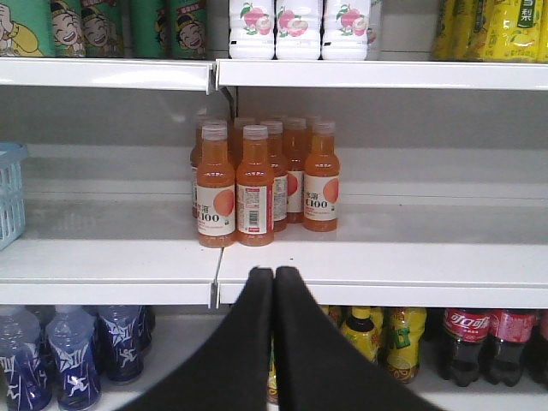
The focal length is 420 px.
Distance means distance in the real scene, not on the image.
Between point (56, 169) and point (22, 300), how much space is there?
377 millimetres

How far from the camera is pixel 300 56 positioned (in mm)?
577

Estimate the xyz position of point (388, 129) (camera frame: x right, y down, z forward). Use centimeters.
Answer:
(23.8, -13.0, 87.4)

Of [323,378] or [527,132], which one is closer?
[323,378]

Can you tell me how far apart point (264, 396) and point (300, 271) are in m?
0.569

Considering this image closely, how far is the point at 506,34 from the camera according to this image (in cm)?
57.8

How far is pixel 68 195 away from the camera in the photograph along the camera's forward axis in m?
0.895

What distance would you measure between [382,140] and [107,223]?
1.848 ft

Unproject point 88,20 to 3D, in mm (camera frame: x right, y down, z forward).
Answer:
(-280, -264, 653)

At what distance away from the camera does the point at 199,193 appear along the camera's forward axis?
2.197ft

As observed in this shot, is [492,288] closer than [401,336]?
Yes

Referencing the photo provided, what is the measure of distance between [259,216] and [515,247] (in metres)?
0.433

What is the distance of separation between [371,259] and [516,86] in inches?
12.29

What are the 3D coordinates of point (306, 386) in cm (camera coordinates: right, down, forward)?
(0.5, 2.9, 6.4)

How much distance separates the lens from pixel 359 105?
2.822 ft

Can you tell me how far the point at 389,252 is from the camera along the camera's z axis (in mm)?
693

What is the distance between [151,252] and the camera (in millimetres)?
675

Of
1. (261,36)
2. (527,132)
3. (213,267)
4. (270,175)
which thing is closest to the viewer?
(261,36)

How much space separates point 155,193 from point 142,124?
14.7 cm

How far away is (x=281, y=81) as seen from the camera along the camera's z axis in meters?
0.495

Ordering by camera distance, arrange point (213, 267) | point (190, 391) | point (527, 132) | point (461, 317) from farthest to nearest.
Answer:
point (527, 132), point (461, 317), point (213, 267), point (190, 391)

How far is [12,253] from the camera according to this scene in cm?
66.0

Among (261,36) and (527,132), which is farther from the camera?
(527,132)
